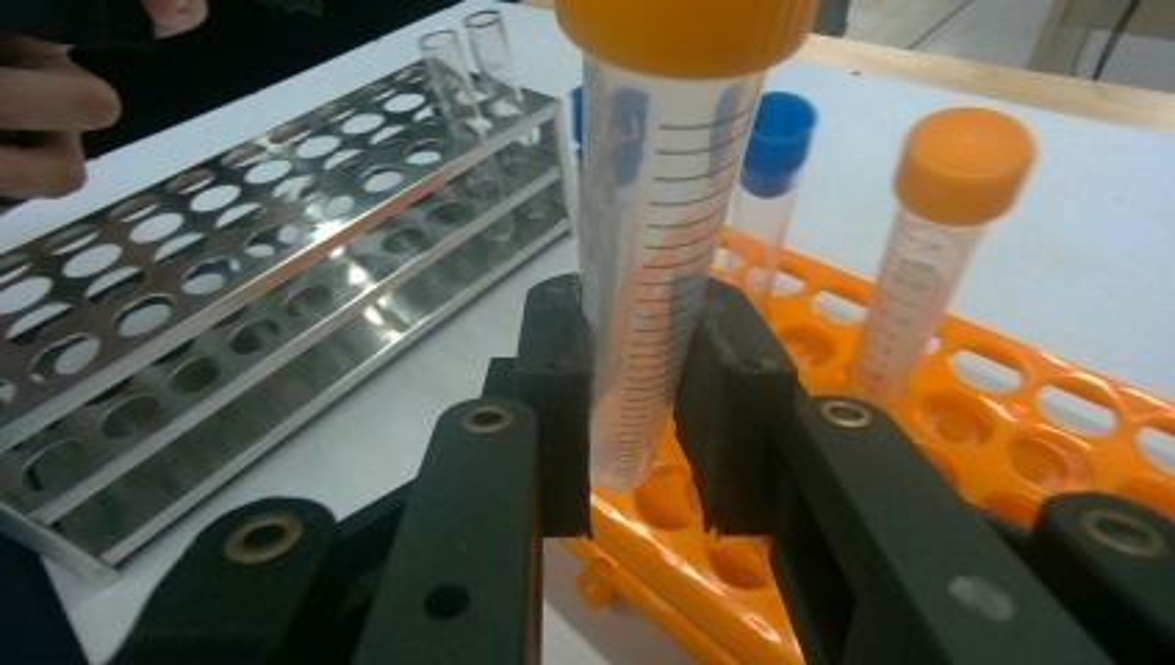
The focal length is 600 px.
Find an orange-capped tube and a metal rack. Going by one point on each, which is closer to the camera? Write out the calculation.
Orange-capped tube: pixel (968, 153), depth ~ 10.5 cm
Metal rack: pixel (217, 300), depth ~ 19.2 cm
Depths: 10.5 < 19.2
Answer: orange-capped tube
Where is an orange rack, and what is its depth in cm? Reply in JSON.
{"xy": [1029, 428], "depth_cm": 15.6}
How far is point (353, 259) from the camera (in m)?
0.248
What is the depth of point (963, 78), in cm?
42.9
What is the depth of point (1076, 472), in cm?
14.7
